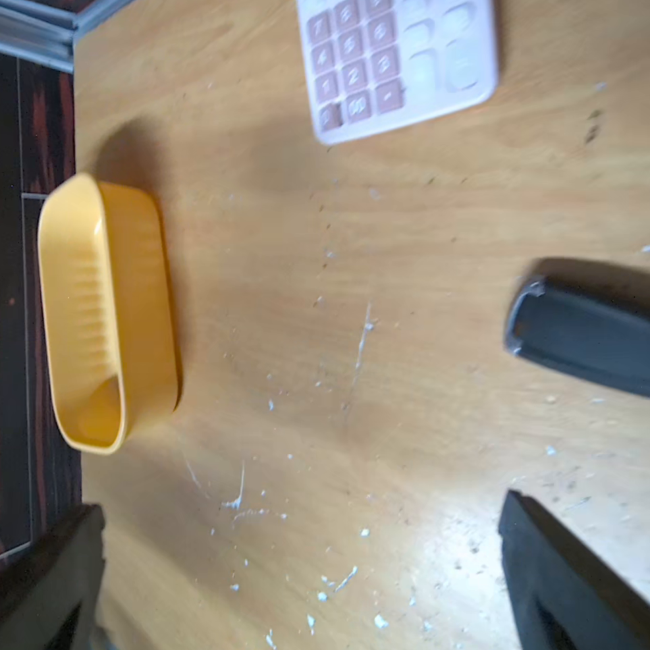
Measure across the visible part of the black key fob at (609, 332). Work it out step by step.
Actual span ~ 3.4 cm
Edges: (595, 382), (619, 302)
Apparent span = sqrt((619 - 595)**2 + (382 - 302)**2) = 84 px
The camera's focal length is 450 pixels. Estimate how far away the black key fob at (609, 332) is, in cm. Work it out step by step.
Depth = focal length * actual span / apparent span = 450 * 3.4 / 84 = 18.2 cm
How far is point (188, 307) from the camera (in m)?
0.43
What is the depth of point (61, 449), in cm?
66.5
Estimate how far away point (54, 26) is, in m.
0.60
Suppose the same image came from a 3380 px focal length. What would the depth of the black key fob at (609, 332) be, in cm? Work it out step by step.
Depth = focal length * actual span / apparent span = 3380 * 3.4 / 84 = 136.8 cm
